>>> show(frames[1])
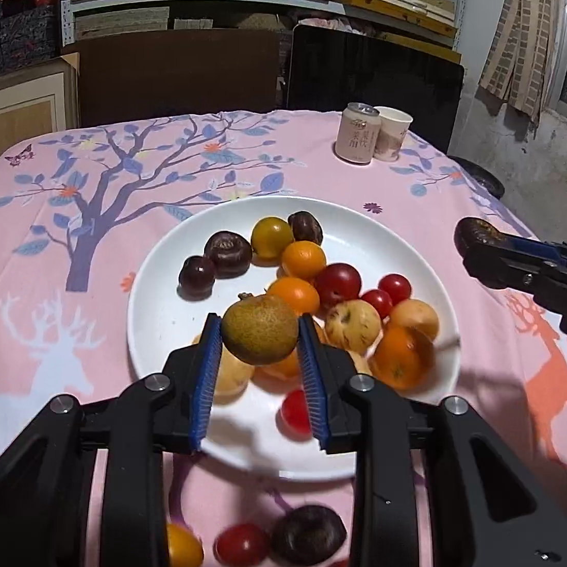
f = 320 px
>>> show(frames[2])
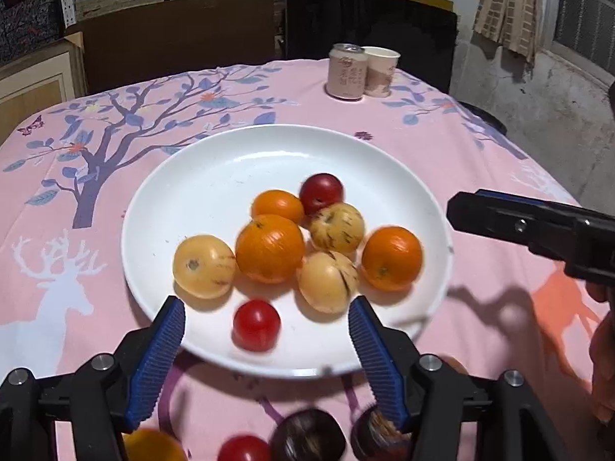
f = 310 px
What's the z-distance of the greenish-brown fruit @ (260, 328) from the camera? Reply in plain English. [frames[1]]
About 4.2 in from the camera.
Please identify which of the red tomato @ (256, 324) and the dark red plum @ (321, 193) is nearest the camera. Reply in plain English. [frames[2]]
The red tomato is closer to the camera.
